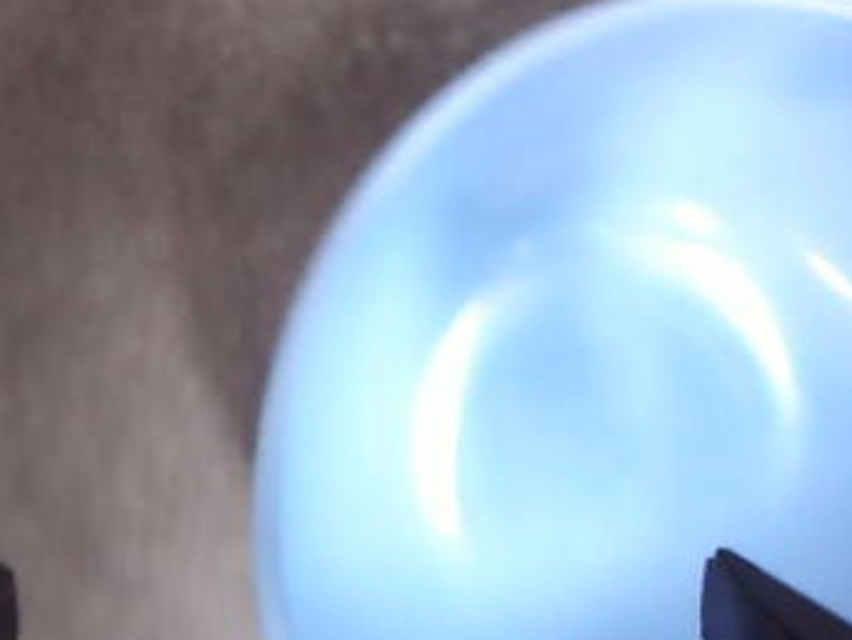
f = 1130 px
> How far do the fingertips need to slide left or right to match up with the bowl seen at [670, 413]?
Probably 5.2 cm to the right.
> Estimate how far from the lens the bowl seen at [670, 413] is.
Roughly 19.4 cm from the viewpoint.
